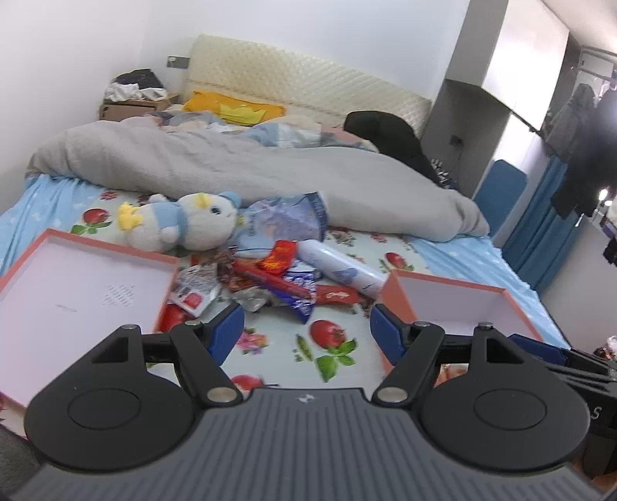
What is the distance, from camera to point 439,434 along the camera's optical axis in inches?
1.71

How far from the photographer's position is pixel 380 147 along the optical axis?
1330mm

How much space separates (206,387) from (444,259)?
915mm

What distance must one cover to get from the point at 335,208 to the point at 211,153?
0.40m

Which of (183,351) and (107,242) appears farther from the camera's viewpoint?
(107,242)

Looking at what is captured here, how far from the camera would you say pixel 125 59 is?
1415 millimetres

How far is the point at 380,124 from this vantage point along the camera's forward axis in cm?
133.1

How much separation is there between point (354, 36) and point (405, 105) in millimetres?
663

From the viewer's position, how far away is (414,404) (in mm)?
57

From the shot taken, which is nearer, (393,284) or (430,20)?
(393,284)

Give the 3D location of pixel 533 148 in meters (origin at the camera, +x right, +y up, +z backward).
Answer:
(1.883, 0.772, -1.755)

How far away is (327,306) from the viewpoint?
0.56 meters

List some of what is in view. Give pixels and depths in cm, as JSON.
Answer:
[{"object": "cream quilted headboard", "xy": [309, 81], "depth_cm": 182.2}, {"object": "yellow pillow", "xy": [231, 106], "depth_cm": 164.2}, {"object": "blue-and-white wrapper", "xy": [302, 310], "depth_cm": 49.3}, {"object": "white-and-blue plush toy", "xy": [185, 224], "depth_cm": 51.3}, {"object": "black garment", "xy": [386, 131], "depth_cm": 131.4}, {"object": "crinkled silver-and-red packet", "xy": [195, 287], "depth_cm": 45.3}]

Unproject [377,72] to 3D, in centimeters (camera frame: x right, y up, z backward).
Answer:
(53.1, 128.0, -187.6)

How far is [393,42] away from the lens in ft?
5.71

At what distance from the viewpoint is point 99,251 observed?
451mm

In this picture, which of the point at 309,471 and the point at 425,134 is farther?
the point at 425,134

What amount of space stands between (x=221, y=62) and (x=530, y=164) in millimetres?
2575
